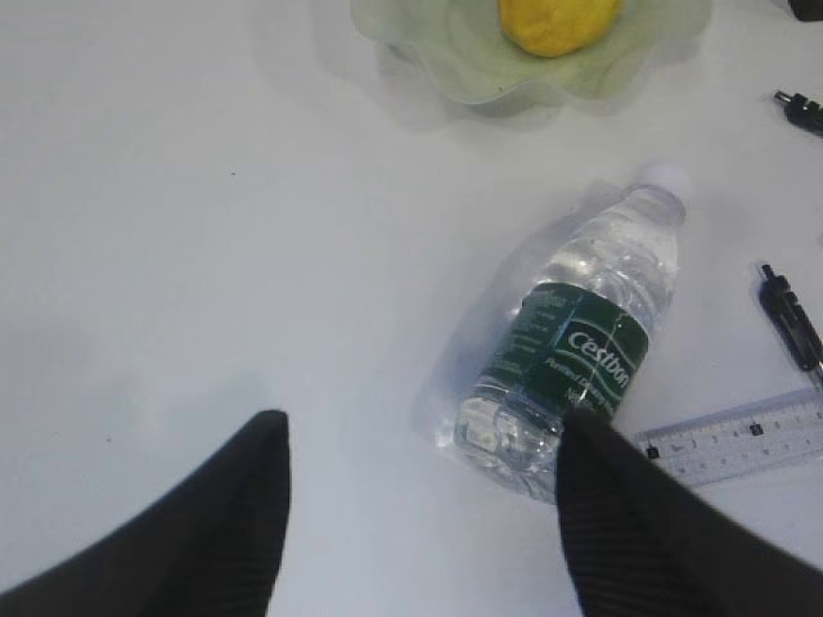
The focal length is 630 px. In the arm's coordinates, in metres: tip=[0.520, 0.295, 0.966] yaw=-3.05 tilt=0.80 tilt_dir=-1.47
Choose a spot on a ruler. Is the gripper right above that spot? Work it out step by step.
Ruler: at (743, 440)
Going straight down, the gripper lands at: (419, 527)
Gap right in the image ≈ 0.156 m
Gap up in the image ≈ 0.042 m
Image right, in the arm's axes = (cos(yaw), sin(yaw)) = (cos(-3.05), sin(-3.05)) = (-0.996, -0.091)
Image up, in the arm's axes = (-sin(yaw), cos(yaw)) = (0.091, -0.996)
Move = gap right × image right + gap up × image up = 0.156 × (-0.996, -0.091) + 0.042 × (0.091, -0.996) = (-0.152, -0.056) m
Goal = tip + move = (0.520, 0.295) + (-0.152, -0.056) = (0.368, 0.239) m
Distance to move = √((-0.152)² + (-0.056)²) = 0.162 m
Lined up (within 0.02 m)? 0.162 ≥ 0.02, so no
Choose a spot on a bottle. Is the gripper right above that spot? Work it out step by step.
Bottle: at (572, 347)
Going straight down, the gripper lands at: (419, 527)
Gap right in the image ≈ 0.065 m
Gap up in the image ≈ 0.068 m
Image right, in the arm's axes = (cos(yaw), sin(yaw)) = (cos(-3.05), sin(-3.05)) = (-0.996, -0.091)
Image up, in the arm's axes = (-sin(yaw), cos(yaw)) = (0.091, -0.996)
Move = gap right × image right + gap up × image up = 0.065 × (-0.996, -0.091) + 0.068 × (0.091, -0.996) = (-0.059, -0.074) m
Goal = tip + move = (0.520, 0.295) + (-0.059, -0.074) = (0.461, 0.221) m
Distance to move = √((-0.059)² + (-0.074)²) = 0.095 m
Lined up (within 0.02 m)? 0.095 ≥ 0.02, so no
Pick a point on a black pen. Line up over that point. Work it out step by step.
Black pen: at (778, 301)
Going straight down, the gripper lands at: (419, 527)
Gap right in the image ≈ 0.185 m
Gap up in the image ≈ 0.112 m
Image right, in the arm's axes = (cos(yaw), sin(yaw)) = (cos(-3.05), sin(-3.05)) = (-0.996, -0.091)
Image up, in the arm's axes = (-sin(yaw), cos(yaw)) = (0.091, -0.996)
Move = gap right × image right + gap up × image up = 0.185 × (-0.996, -0.091) + 0.112 × (0.091, -0.996) = (-0.174, -0.128) m
Goal = tip + move = (0.520, 0.295) + (-0.174, -0.128) = (0.346, 0.167) m
Distance to move = √((-0.174)² + (-0.128)²) = 0.216 m
Lined up already (within 0.02 m)? 0.216 ≥ 0.02, so no
